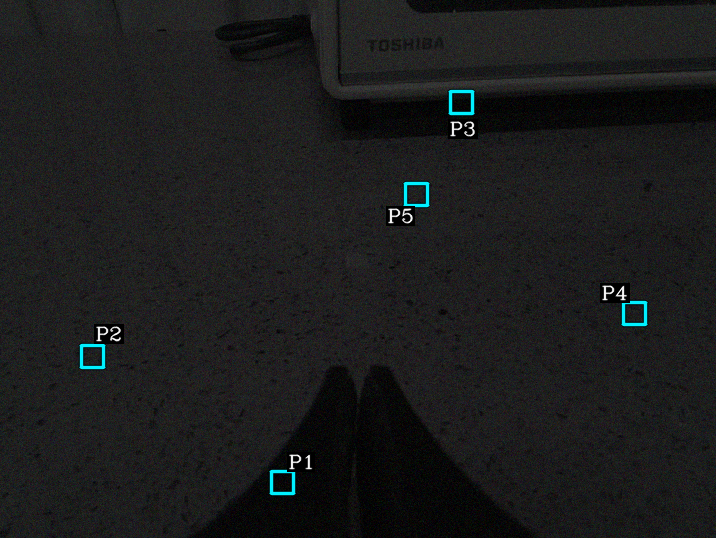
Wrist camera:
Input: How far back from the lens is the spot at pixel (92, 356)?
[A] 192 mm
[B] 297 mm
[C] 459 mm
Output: [A] 192 mm
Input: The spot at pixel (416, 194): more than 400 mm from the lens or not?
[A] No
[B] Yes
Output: [A] No
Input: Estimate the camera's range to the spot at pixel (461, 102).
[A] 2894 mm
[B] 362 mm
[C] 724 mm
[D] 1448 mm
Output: [B] 362 mm
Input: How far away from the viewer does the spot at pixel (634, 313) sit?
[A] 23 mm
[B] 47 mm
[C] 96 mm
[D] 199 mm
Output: [D] 199 mm
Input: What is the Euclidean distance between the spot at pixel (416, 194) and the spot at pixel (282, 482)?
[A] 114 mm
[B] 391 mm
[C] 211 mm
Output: [C] 211 mm
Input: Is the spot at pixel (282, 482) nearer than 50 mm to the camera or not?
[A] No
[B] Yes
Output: [A] No
